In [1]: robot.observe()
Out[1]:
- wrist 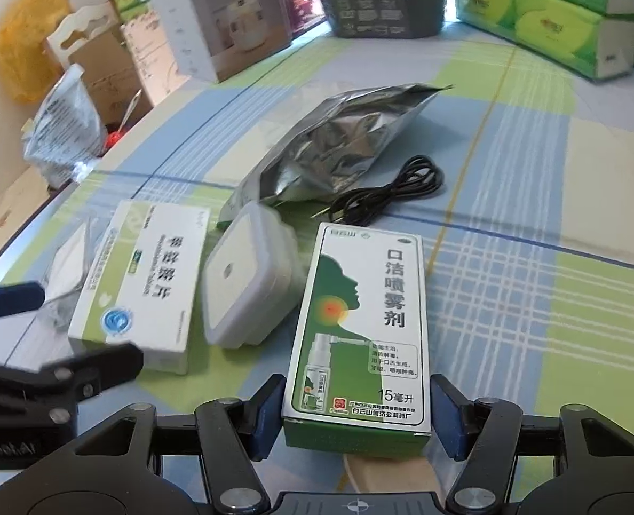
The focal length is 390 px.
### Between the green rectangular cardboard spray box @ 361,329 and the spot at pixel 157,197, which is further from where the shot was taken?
The spot at pixel 157,197.

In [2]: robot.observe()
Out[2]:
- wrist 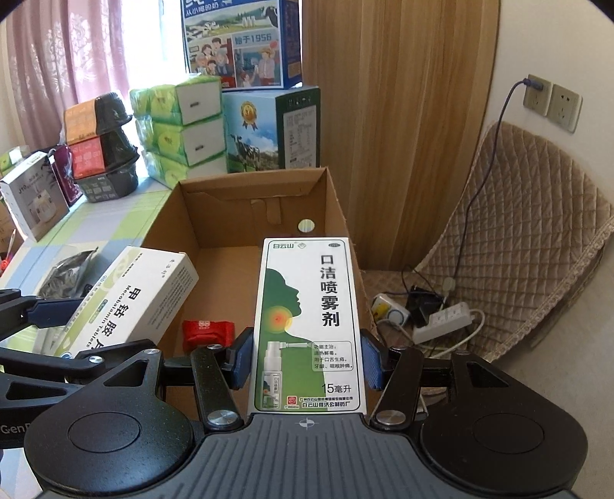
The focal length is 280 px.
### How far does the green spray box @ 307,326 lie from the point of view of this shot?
13.3 cm.

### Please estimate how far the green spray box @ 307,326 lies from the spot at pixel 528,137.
63.5 cm.

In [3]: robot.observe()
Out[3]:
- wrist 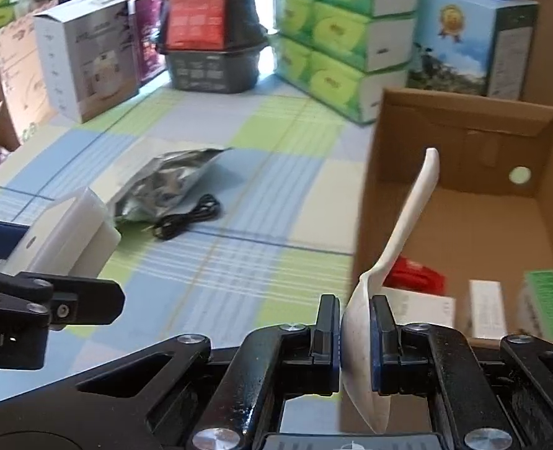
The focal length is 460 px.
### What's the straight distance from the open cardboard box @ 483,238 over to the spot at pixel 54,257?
44.1 cm.

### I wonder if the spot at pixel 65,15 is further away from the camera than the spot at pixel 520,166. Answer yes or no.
Yes.

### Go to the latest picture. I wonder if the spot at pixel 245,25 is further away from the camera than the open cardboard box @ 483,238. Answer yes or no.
Yes.

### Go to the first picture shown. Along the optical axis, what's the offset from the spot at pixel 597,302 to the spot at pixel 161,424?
-10.1 cm.

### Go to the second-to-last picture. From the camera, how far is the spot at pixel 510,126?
48.0 cm.

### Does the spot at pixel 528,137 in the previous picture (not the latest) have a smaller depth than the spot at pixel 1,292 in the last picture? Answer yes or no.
No.

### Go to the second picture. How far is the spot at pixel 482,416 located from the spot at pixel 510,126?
70.5 cm.

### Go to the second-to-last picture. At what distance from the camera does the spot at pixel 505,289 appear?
52.1 cm.

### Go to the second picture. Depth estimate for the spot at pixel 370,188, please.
76.6 cm.

